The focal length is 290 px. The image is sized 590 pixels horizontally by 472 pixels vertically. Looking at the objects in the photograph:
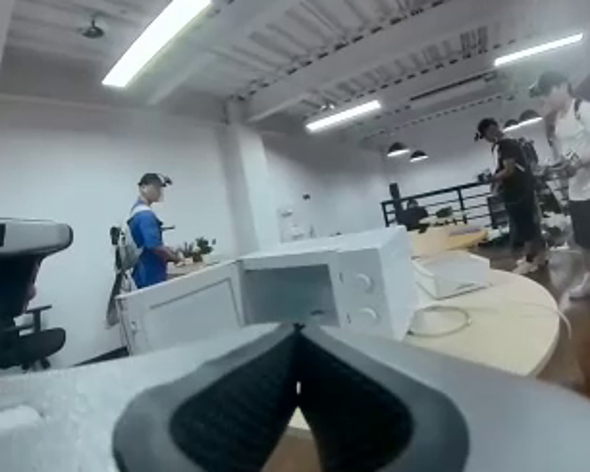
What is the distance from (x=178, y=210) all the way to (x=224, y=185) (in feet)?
2.678

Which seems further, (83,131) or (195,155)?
(195,155)

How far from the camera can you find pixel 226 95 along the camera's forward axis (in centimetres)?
370.8

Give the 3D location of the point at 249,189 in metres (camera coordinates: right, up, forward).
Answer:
(-0.620, 0.623, 3.897)

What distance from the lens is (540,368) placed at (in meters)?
0.412

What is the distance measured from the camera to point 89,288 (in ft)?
8.076

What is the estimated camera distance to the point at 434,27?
91.66 inches

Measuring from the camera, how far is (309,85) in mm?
3322

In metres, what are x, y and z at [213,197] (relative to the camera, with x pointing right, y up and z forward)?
(-1.086, 0.493, 3.742)

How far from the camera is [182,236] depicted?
3.344m

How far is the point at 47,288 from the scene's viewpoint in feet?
7.060

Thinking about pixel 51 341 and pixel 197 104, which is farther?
pixel 197 104

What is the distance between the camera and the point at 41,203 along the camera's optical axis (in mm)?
2135

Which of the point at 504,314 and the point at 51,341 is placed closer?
the point at 504,314

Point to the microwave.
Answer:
(319,272)

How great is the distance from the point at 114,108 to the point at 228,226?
80.25 inches

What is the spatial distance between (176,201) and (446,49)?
163.70 inches

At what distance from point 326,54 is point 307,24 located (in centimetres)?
72.3
